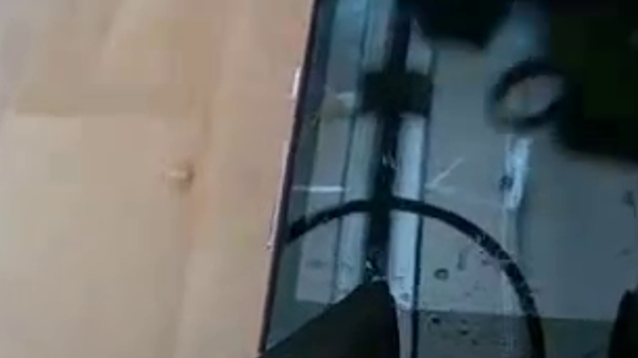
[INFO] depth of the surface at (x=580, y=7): 11.9 cm
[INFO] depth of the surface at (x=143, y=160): 13.3 cm
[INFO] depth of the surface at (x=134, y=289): 12.5 cm
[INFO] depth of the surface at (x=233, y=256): 12.1 cm
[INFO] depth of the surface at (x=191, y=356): 11.9 cm
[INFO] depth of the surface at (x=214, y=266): 12.1 cm
